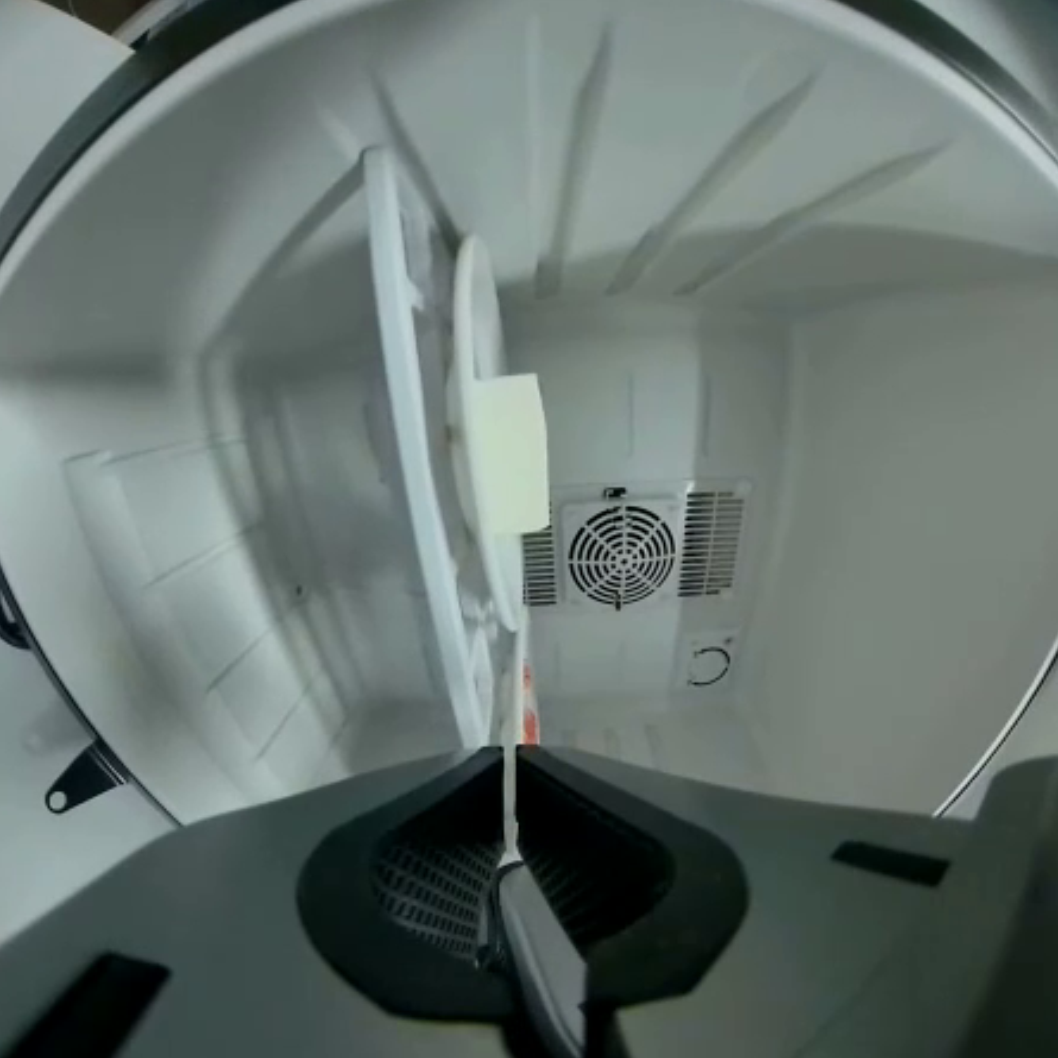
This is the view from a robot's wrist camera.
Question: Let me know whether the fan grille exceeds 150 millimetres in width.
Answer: No

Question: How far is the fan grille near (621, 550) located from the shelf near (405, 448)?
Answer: Approximately 208 millimetres

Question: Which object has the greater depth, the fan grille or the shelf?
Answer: The fan grille

